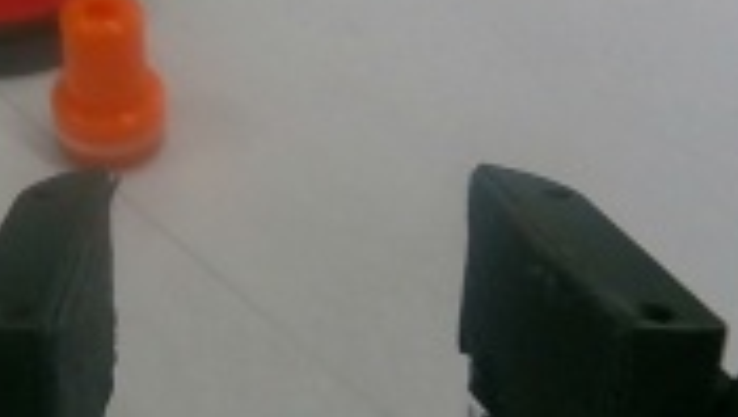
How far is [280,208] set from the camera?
0.204 meters

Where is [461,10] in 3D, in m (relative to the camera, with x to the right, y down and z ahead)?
(0.025, -0.056, 0.264)

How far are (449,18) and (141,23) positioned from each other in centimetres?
10.0

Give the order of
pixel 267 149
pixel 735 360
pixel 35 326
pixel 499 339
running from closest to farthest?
1. pixel 35 326
2. pixel 499 339
3. pixel 735 360
4. pixel 267 149

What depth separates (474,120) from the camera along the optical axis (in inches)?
9.17

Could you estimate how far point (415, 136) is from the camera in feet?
0.743

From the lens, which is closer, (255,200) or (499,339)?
(499,339)

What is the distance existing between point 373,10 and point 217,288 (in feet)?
0.353

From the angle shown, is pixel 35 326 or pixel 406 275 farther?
pixel 406 275

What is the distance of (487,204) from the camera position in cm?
9.6

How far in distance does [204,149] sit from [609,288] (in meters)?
0.149

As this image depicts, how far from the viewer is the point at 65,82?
197 mm

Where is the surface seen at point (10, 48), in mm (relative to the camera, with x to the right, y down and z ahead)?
(-88, -40, 215)

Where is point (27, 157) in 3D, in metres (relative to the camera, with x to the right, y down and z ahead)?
(-0.080, -0.012, 0.205)

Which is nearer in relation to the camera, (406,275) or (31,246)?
(31,246)

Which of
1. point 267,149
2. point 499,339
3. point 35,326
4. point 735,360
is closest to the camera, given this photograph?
point 35,326

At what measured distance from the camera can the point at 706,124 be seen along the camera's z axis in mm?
243

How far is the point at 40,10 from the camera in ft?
0.731

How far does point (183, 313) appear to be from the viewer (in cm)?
18.1

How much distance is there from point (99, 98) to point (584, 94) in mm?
123

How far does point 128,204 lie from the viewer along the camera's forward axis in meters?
0.199

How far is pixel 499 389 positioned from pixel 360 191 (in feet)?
0.394

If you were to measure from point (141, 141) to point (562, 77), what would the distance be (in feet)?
0.368
